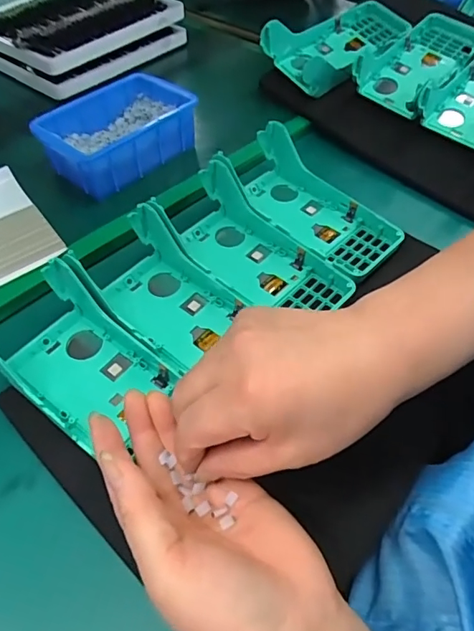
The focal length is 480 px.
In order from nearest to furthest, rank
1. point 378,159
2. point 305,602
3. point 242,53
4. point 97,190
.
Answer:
point 305,602 → point 97,190 → point 378,159 → point 242,53

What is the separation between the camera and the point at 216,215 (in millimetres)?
442

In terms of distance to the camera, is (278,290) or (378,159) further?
(378,159)

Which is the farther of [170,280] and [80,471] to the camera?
[170,280]

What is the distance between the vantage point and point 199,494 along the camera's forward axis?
253 mm

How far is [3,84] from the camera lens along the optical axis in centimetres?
64.2

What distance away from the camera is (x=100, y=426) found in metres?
0.267

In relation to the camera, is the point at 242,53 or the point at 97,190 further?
the point at 242,53

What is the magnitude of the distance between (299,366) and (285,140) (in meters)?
0.307

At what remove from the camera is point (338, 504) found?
334 millimetres

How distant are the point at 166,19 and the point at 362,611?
68.2cm

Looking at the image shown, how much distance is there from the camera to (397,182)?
498mm

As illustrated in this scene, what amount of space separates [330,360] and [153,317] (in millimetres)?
193

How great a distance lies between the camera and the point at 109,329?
37.0 cm

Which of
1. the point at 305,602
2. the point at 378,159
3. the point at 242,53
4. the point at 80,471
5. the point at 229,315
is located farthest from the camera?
the point at 242,53

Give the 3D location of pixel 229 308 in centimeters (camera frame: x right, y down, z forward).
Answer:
(-0.6, -0.6, 38.0)

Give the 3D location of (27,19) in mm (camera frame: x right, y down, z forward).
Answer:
(-285, -404, 631)

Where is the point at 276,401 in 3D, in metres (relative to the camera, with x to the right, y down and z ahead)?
(0.017, 0.037, 0.209)

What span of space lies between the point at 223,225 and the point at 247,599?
31.4cm

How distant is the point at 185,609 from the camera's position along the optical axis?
19.4 cm

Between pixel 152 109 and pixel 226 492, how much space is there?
417 millimetres

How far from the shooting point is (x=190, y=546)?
210 mm

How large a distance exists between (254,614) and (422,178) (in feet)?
1.413
